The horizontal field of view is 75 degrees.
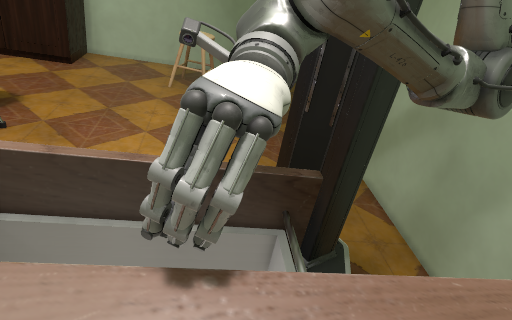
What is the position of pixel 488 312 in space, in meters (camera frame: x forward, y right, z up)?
(0.244, 0.171, -0.112)

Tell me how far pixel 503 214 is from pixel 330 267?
0.63 meters

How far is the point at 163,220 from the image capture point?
22.5cm

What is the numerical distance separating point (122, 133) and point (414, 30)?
1919 millimetres

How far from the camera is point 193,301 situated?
8.20 inches

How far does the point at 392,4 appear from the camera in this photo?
0.31 metres

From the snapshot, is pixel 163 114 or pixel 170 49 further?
pixel 170 49

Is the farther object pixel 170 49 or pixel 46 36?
pixel 170 49

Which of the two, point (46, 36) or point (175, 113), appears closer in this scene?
point (175, 113)

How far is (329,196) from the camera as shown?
34.05 inches

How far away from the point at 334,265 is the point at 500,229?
599 millimetres

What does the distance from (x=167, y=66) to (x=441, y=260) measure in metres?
2.91

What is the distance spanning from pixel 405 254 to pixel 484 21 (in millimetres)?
1288

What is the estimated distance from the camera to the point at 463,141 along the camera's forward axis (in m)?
1.30

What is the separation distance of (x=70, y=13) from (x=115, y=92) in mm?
881

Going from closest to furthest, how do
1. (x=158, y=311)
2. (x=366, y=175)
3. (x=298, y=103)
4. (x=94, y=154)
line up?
(x=158, y=311) < (x=94, y=154) < (x=298, y=103) < (x=366, y=175)

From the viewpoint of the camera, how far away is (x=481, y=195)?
1201 millimetres

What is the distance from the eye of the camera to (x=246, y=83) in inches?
8.94

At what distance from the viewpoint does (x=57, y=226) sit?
0.40 metres

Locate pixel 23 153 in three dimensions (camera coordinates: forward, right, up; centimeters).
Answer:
(35.6, -25.0, 0.7)

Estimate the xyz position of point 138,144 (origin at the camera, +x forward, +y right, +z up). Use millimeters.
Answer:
(1923, -682, 90)

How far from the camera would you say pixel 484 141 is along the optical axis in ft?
3.97

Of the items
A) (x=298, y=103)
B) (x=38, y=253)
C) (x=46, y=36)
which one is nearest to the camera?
(x=38, y=253)
